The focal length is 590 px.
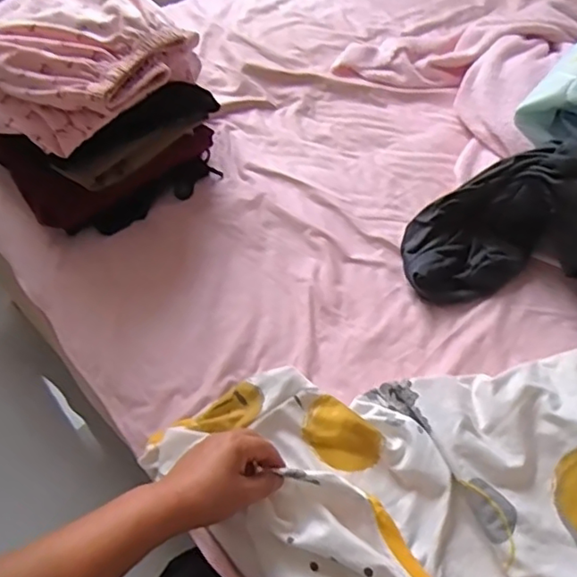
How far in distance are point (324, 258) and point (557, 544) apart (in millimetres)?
379

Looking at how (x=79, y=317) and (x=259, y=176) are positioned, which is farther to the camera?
(x=259, y=176)

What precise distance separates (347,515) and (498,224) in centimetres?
39.0

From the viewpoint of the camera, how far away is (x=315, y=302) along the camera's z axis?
0.70 m

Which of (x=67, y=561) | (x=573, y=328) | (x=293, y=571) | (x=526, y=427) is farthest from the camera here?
(x=573, y=328)

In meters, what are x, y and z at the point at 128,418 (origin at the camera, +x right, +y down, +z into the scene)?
(-0.181, 0.146, 0.665)

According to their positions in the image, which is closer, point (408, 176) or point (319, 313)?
point (319, 313)

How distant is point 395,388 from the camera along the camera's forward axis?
2.073 ft

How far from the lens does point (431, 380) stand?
0.63m

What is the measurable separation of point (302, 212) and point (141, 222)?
21.8 centimetres

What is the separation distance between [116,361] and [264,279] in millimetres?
199

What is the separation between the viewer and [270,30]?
996 millimetres

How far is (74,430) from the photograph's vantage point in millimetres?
1609

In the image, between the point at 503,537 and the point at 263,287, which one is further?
the point at 263,287

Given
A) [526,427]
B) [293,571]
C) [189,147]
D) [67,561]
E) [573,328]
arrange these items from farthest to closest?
1. [189,147]
2. [573,328]
3. [526,427]
4. [293,571]
5. [67,561]

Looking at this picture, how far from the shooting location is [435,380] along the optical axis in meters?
0.63

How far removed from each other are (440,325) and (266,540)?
0.30 meters

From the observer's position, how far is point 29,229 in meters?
0.79

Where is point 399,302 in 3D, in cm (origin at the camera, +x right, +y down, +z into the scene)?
(13.0, 1.6, 70.8)

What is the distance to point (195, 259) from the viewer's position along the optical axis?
733 millimetres

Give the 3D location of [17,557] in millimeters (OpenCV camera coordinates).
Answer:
(-189, 188, 411)

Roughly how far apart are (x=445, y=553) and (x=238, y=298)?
0.34 metres

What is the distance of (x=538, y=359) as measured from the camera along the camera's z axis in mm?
662
